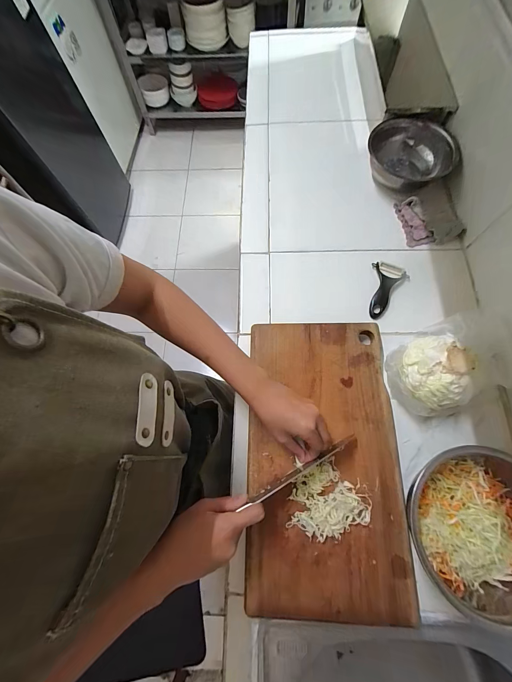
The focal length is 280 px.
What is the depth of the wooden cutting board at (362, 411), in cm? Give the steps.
Endpoints: (331, 323), (331, 623)
Physical size ~ 45.9 cm
Size in pixels = 623 - 323 = 300 px
Distance from the camera = focal length * physical size / size in pixels = 280 * 45.9 / 300 = 42.8 cm
